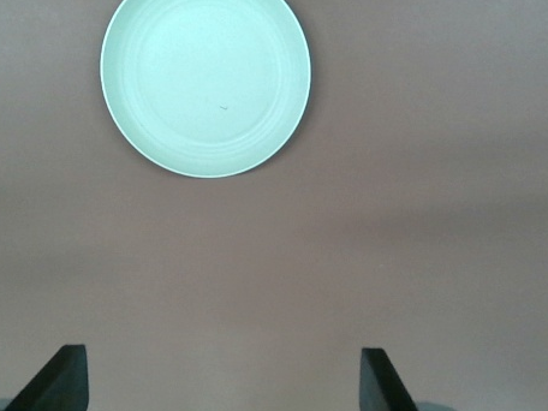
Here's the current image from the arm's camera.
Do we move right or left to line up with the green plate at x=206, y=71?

Left.

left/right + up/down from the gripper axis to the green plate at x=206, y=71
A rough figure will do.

4 centimetres left and 15 centimetres up.

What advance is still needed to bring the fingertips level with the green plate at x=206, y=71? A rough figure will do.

37 centimetres.

